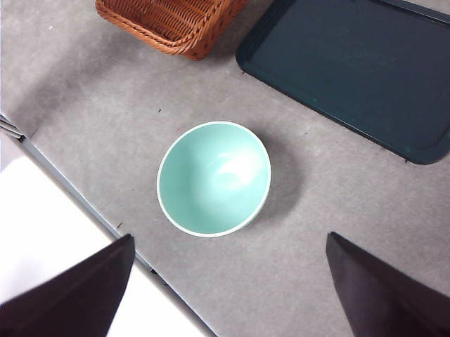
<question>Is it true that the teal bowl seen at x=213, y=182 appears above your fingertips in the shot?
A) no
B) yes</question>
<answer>B</answer>
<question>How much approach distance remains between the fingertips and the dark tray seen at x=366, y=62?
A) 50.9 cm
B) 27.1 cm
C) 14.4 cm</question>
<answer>B</answer>
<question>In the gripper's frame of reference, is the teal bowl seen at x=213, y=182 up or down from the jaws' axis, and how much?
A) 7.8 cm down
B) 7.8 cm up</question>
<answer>A</answer>
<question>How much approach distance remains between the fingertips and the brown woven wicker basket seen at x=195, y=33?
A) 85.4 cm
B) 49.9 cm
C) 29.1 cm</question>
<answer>C</answer>
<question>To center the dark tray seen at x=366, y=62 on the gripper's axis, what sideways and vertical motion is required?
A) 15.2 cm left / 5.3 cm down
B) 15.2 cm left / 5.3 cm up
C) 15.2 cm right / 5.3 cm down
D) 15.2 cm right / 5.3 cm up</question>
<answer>D</answer>
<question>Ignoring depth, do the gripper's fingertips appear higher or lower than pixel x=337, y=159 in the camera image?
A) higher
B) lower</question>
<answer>B</answer>
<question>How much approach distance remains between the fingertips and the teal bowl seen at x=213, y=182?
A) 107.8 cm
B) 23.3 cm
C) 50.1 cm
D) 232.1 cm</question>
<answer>B</answer>
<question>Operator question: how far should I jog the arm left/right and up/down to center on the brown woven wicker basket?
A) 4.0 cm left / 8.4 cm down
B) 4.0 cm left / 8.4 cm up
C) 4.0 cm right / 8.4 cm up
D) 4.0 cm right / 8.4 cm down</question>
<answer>B</answer>
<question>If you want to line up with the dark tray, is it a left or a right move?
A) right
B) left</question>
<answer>A</answer>
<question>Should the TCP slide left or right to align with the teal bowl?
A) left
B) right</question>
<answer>A</answer>
